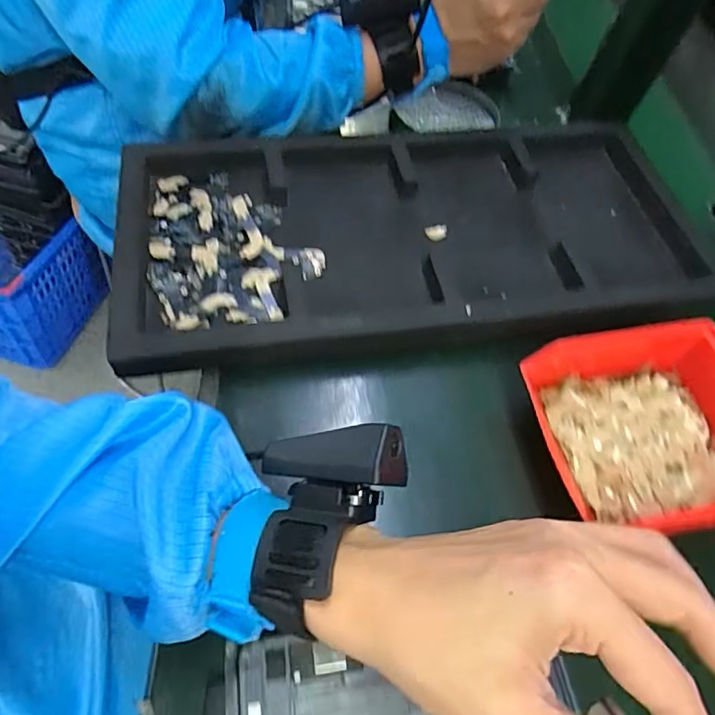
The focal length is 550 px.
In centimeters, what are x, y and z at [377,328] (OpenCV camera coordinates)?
(1.4, -2.1, 38.7)

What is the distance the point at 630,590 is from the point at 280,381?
0.260 m

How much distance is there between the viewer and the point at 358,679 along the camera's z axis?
0.965 ft

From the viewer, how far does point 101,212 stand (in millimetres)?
715

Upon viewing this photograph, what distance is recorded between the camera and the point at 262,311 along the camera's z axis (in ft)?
1.327

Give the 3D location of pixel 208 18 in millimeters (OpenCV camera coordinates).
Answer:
(-130, -297, 456)

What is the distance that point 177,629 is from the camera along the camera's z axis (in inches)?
9.78

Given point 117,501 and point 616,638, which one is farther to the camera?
point 117,501

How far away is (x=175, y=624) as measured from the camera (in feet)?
0.815

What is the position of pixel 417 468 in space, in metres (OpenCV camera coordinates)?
(0.043, 0.079, 0.407)

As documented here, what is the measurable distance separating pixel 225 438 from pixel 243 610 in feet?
0.262

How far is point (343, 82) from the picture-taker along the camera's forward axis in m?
0.468

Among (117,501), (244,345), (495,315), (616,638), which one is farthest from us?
(495,315)

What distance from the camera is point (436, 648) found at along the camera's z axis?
0.211 metres

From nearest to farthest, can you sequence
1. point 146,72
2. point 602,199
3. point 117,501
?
point 117,501, point 146,72, point 602,199

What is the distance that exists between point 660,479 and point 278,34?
0.470 metres

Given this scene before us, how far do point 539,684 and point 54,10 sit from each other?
1.906ft

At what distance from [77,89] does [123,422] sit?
479 millimetres

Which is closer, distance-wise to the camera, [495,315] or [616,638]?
[616,638]

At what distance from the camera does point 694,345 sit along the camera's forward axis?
385mm

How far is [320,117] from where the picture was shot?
50.2 cm

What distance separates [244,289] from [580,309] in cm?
25.4

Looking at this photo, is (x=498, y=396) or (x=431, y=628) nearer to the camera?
(x=431, y=628)
